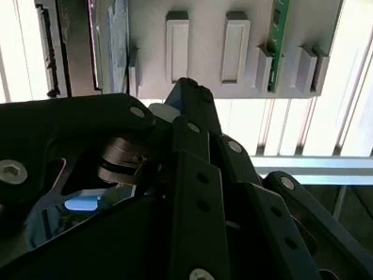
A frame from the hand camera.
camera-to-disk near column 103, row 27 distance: 17 centimetres
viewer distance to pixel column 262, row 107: 35 centimetres
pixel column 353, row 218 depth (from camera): 156 centimetres
